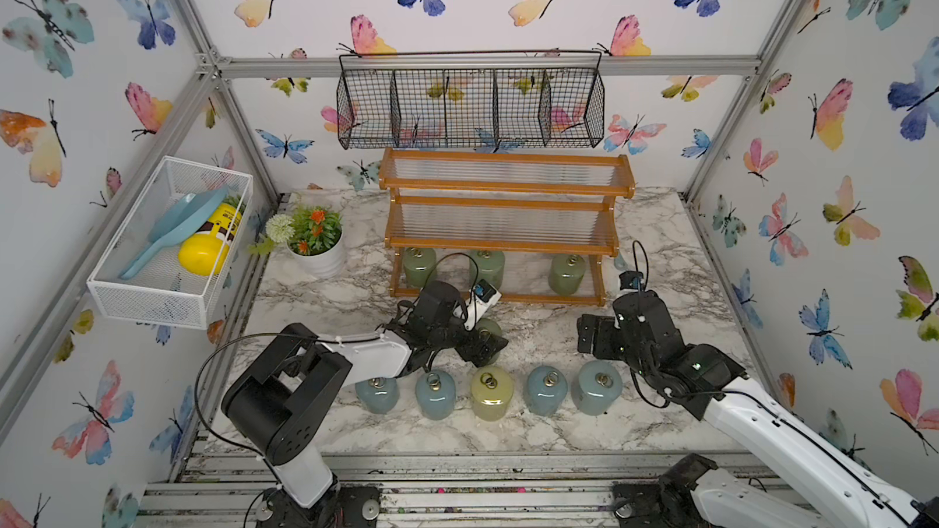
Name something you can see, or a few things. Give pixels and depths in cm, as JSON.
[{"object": "yellow canister", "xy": [492, 389], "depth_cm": 80.1}, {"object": "aluminium front rail", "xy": [497, 496], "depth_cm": 77.4}, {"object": "wooden three-tier shelf", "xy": [541, 227], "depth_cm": 116.5}]
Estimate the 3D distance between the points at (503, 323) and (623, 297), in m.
0.387
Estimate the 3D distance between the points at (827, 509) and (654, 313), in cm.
25.1
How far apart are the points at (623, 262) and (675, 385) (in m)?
0.584
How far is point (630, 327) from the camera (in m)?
0.608
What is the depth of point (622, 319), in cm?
61.3
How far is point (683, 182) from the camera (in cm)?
122.7
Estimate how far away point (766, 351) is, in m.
0.993
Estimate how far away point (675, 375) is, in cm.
55.4
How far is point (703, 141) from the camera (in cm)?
113.6
